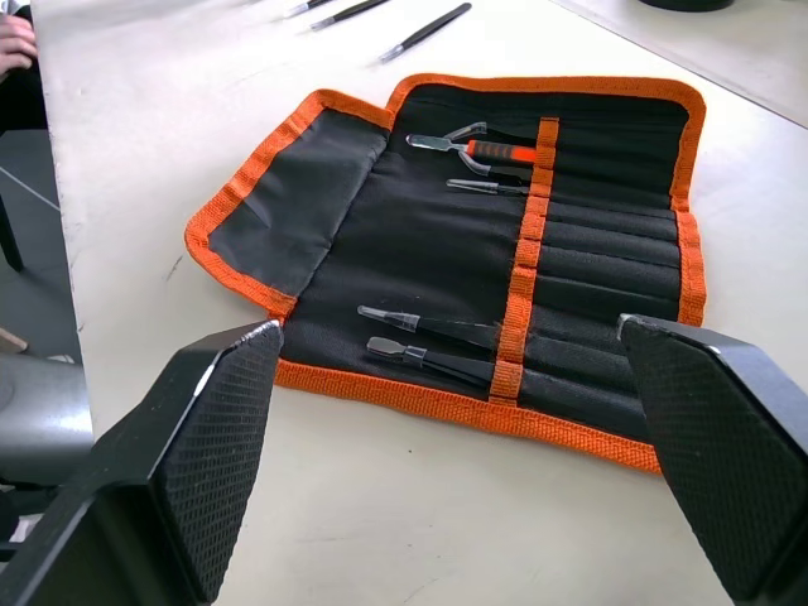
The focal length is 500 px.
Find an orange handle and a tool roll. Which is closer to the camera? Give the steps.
Orange handle: pixel (481, 150), depth ≈ 26.0 cm
Tool roll: pixel (341, 217), depth ≈ 22.6 cm
Comparison: 22.6 < 26.0
Closer to the camera: tool roll
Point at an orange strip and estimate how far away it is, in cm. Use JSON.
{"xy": [506, 381], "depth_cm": 16.7}
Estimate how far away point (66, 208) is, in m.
0.24
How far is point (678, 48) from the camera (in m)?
0.33
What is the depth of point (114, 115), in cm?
30.1
